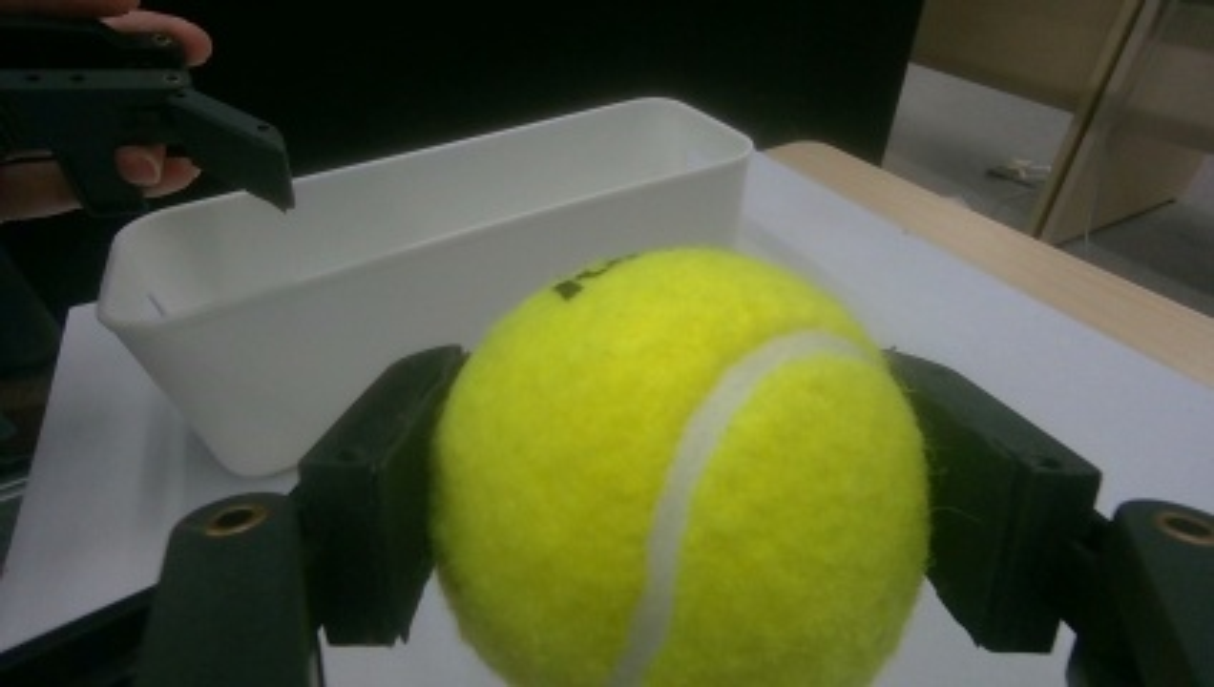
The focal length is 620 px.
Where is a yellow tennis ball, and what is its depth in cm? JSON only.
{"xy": [680, 513], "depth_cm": 5.9}
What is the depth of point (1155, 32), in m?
1.26
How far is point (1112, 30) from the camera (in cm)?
130.9
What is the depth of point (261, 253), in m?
0.30
